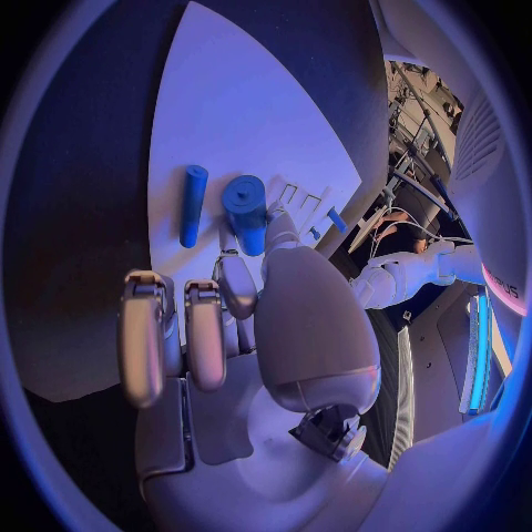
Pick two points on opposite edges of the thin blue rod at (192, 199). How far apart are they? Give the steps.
Real size ≈ 5.0 cm
Edges: (187, 247), (197, 165)
Size in pixels = sqrt((197 - 187)^2 + (247 - 165)^2) = 83 px
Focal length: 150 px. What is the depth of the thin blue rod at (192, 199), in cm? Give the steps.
Distance = focal length * real size / size in pixels = 150 * 5.0 / 83 = 9.0 cm
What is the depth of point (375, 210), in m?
1.24
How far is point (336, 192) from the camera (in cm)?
24.3
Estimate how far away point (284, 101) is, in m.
0.09
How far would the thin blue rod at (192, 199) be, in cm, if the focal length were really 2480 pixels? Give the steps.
Distance = focal length * real size / size in pixels = 2480 * 5.0 / 83 = 149.4 cm
